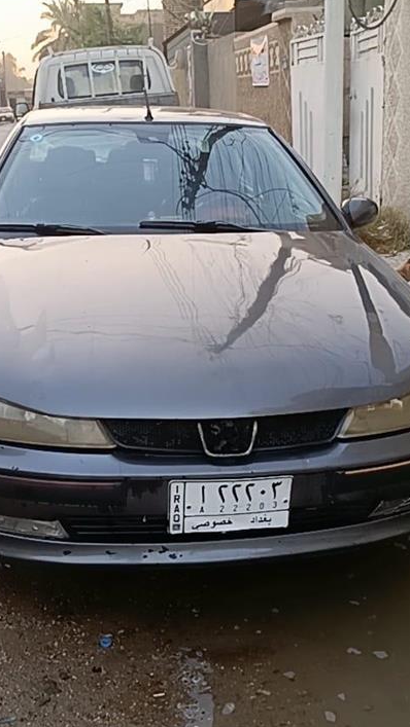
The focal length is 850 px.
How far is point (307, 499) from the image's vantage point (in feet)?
7.67

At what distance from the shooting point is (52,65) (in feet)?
40.6

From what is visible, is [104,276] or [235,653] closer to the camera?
[235,653]

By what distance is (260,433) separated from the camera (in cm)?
232

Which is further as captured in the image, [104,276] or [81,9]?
[81,9]

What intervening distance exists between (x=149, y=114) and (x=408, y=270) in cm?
296

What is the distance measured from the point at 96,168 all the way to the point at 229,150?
2.13ft

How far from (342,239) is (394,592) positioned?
146 cm

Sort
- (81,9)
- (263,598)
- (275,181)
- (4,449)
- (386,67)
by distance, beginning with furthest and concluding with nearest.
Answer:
(81,9)
(386,67)
(275,181)
(263,598)
(4,449)

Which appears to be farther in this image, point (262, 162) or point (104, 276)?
point (262, 162)

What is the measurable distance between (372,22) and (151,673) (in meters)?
7.71

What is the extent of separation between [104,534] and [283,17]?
10.2 metres

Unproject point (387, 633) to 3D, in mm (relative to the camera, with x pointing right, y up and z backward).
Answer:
(560, -831, -2627)

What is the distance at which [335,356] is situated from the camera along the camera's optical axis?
250 cm

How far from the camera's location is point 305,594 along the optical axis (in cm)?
279

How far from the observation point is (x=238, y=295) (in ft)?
9.25

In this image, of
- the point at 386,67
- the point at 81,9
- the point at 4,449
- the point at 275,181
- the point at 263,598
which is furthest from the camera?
the point at 81,9

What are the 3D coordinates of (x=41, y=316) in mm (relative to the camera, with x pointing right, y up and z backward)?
(-516, 150, -2668)

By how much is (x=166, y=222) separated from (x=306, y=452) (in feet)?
5.08

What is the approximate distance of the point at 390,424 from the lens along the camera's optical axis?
95.1 inches

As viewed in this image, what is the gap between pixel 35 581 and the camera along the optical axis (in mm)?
2848

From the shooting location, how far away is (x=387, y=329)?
8.89 feet

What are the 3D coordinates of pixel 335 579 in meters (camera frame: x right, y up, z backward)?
(0.44, -0.73, -2.88)
